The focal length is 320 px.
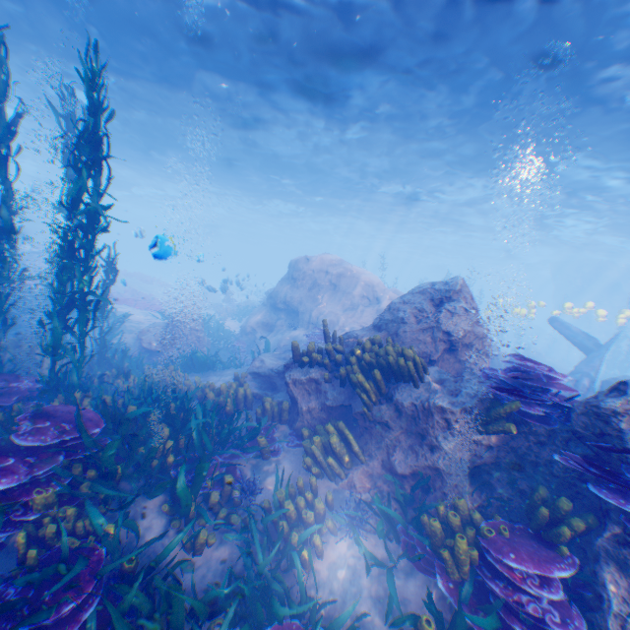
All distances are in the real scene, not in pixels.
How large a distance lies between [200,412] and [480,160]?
20.4 meters

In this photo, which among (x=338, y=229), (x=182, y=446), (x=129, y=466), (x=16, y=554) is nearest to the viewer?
(x=16, y=554)

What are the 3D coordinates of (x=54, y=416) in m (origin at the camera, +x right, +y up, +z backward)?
(-3.82, -1.49, -4.62)

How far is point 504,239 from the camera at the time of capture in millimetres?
36688

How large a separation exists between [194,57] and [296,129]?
21.2ft

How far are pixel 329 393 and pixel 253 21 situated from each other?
42.9 feet

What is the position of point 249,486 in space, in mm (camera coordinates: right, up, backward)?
(-1129, -2963, -5434)

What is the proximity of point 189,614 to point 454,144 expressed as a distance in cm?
2066

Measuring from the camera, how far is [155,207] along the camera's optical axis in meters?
58.6

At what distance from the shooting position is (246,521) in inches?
193

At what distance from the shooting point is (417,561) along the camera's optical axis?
13.8ft

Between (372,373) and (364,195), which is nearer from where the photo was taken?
(372,373)

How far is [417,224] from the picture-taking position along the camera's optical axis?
121 ft

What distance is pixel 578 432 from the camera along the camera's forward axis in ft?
14.1

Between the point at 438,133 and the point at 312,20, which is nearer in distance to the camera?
the point at 312,20

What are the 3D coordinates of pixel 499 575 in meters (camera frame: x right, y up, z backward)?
(2.16, -3.05, -3.69)

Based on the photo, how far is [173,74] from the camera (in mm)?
15188

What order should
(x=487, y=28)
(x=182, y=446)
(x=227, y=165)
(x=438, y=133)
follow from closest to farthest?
1. (x=182, y=446)
2. (x=487, y=28)
3. (x=438, y=133)
4. (x=227, y=165)

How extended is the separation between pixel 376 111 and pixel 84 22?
12.7 meters

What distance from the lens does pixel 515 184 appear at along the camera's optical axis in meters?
21.0

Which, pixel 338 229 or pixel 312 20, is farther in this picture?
pixel 338 229

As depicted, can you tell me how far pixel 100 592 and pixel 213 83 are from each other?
18.8 m

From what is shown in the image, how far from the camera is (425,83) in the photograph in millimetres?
12750
